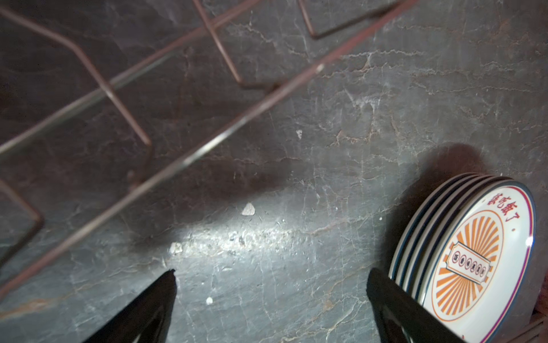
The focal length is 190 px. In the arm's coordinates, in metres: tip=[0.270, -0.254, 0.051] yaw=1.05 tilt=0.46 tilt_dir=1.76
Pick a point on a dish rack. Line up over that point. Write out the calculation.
Dish rack: pixel (278, 91)
Going straight down, the gripper lands at: (248, 239)
Offset right in the image: about 0.020 m
Offset up in the image: about 0.091 m
Image right, in the arm's axes = (cos(yaw), sin(yaw)) = (cos(1.05), sin(1.05)) = (0.498, 0.867)
Image up, in the arm's axes = (-sin(yaw), cos(yaw)) = (-0.867, 0.498)
Move = offset right * image right + offset up * image up = 0.020 * (0.498, 0.867) + 0.091 * (-0.867, 0.498) = (-0.069, 0.063) m
Goal = tip + move = (0.270, -0.254) + (-0.069, 0.063) = (0.201, -0.191) m
Distance to move = sqrt((-0.069)^2 + 0.063^2) = 0.093 m
Already lined up (within 0.02 m)? 0.093 >= 0.02, so no
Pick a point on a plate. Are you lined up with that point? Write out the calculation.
Plate: pixel (472, 279)
Going straight down, the gripper lands at: (248, 239)
Offset right in the image: about 0.228 m
Offset up in the image: about -0.071 m
Image right, in the arm's axes = (cos(yaw), sin(yaw)) = (cos(1.05), sin(1.05)) = (0.498, 0.867)
Image up, in the arm's axes = (-sin(yaw), cos(yaw)) = (-0.867, 0.498)
Move = offset right * image right + offset up * image up = 0.228 * (0.498, 0.867) + (-0.071) * (-0.867, 0.498) = (0.175, 0.162) m
Goal = tip + move = (0.270, -0.254) + (0.175, 0.162) = (0.445, -0.092) m
Distance to move = sqrt(0.175^2 + 0.162^2) = 0.238 m
Lined up (within 0.02 m)? 0.238 >= 0.02, so no
